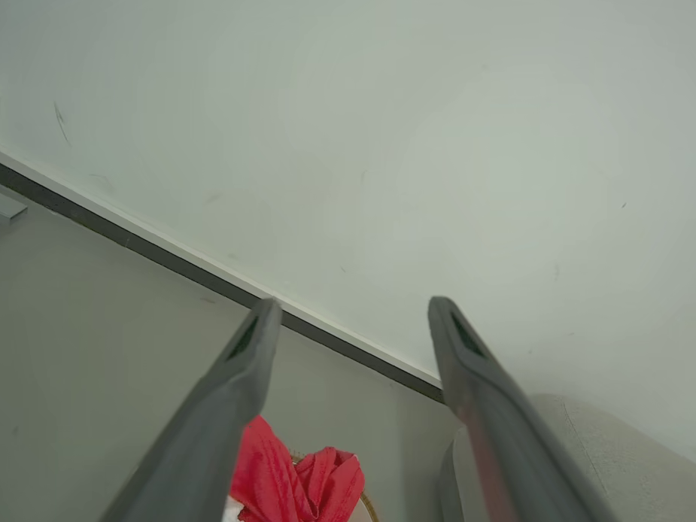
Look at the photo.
Query: Compute the depth of the clothing @ (x=296, y=481) in camera coordinates.
Result: 41.6 cm
Query: please estimate depth for the seat @ (x=615, y=459)
Result: 50.1 cm
Query: What's the camera's distance to point (x=602, y=218)?
Result: 66.7 cm
Query: Compare the depth of point (x=260, y=121) and point (x=676, y=418). Which is farther?
Result: point (x=676, y=418)
Query: What's the camera's distance to point (x=159, y=343)?
Result: 61.9 cm
Query: Is the camera more than 200 cm away from point (x=394, y=195)? Write 1 for yes and 0 for no.
Result: 0
Query: what is distance between point (x=159, y=343) and the seat @ (x=615, y=459)
Result: 73.3 cm
